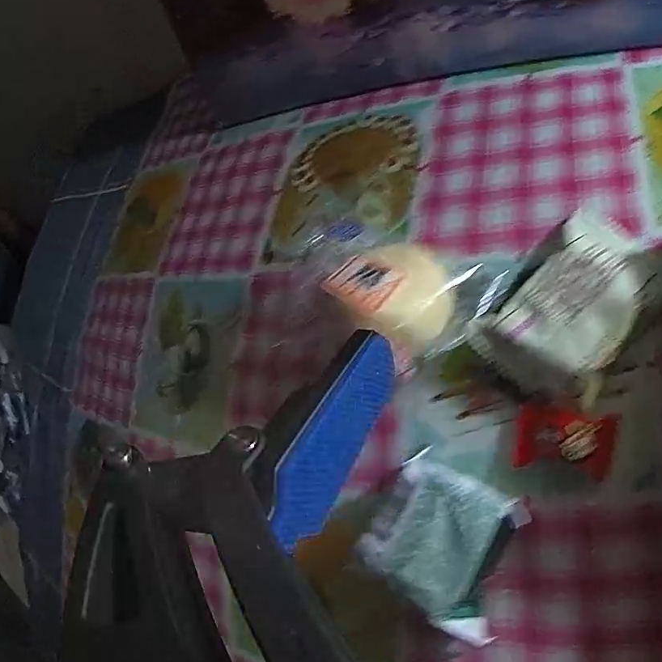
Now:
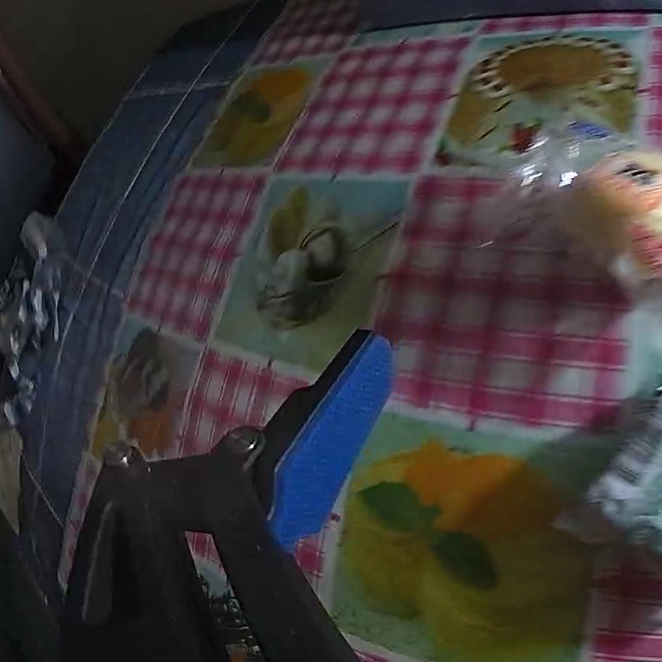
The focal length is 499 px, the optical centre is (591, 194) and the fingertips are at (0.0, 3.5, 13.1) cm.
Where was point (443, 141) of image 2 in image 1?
[268, 239]
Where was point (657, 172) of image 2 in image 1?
[387, 270]
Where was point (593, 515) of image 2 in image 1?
[361, 564]
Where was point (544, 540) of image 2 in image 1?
[343, 581]
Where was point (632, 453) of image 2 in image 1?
[382, 517]
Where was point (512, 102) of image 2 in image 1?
[319, 194]
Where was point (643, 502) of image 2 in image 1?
[392, 557]
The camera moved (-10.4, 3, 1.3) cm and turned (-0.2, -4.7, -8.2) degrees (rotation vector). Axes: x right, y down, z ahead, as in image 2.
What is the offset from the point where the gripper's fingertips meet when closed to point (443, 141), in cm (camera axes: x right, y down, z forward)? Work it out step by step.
Same point in image 1: (268, 239)
Lens distortion: too large to triangulate
Estimated depth: about 28.1 cm
Right of the camera: about -8.6 cm
Down from the camera: about -3.1 cm
Offset = (right, down, depth) - fingertips = (-8.6, -3.1, 28.1) - (0.0, 3.5, 13.1) = (-8.6, -6.6, 15.0) cm
Between the fingers? no
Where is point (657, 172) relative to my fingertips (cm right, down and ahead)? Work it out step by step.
Same point in image 1: (387, 270)
Lens distortion: large, but it mostly cancels out here
With the camera's turn undone = (387, 270) rotated by (0.2, 4.7, 8.2) degrees = (425, 240)
Parallax in x = 425 - 657 = -232 px
Pixels from centre = 425 - 591 = -166 px
Depth = (focal length * move right - pixels from centre * move ahead) / parallax = (499 * (-10.4) - (-166) * 1.3) / (-232) = (-5189.6 - (-215.8)) / (-232) = -4973.8 / (-232) = 21.4 cm
Right of the camera = (x - centre x) * depth / focal length = (657 - 591) * 21.4 / 499 = 2.8 cm
Down from the camera = (y - centre y) * depth / focal length = (172 - 194) * 21.4 / 499 = -0.9 cm
Offset = (right, down, depth) - fingertips = (2.8, -0.9, 21.4) - (0.0, 3.5, 13.1) = (2.8, -4.4, 8.3) cm
Between the fingers? no
